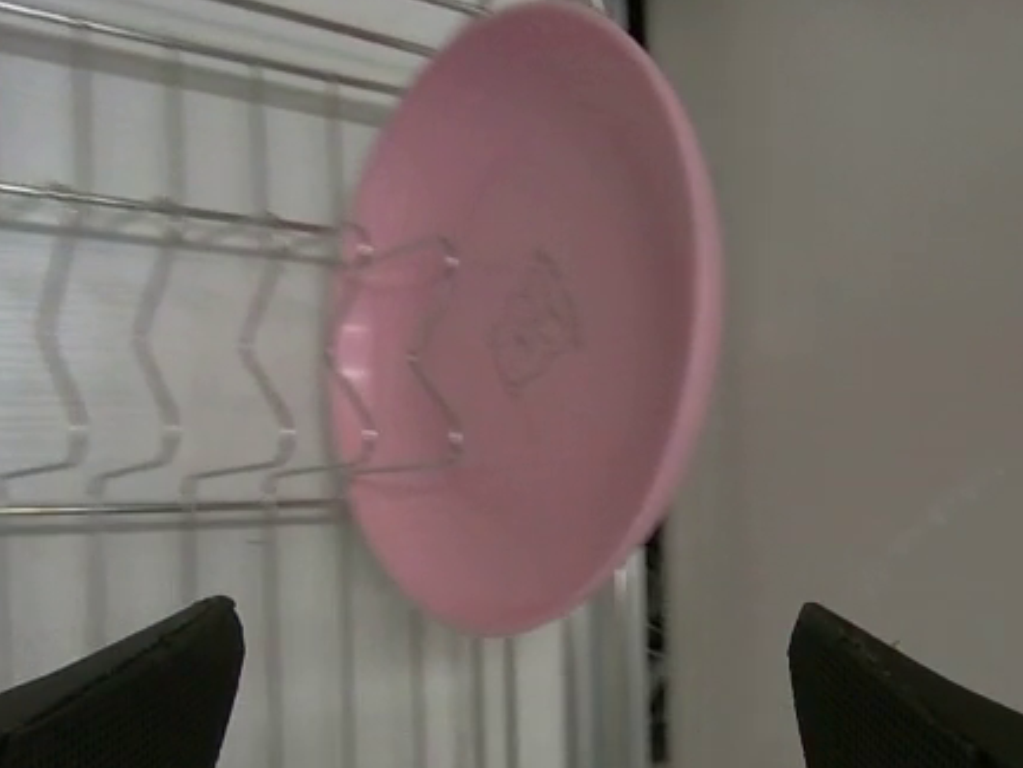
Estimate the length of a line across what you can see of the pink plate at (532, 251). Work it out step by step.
Physical size ≈ 19.0 cm
Edges: (500, 633), (555, 2)
Apparent size = √((555 - 500)² + (633 - 2)²) = 633 px
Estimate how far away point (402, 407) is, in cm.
35.1
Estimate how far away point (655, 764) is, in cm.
51.5
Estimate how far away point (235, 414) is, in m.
0.366
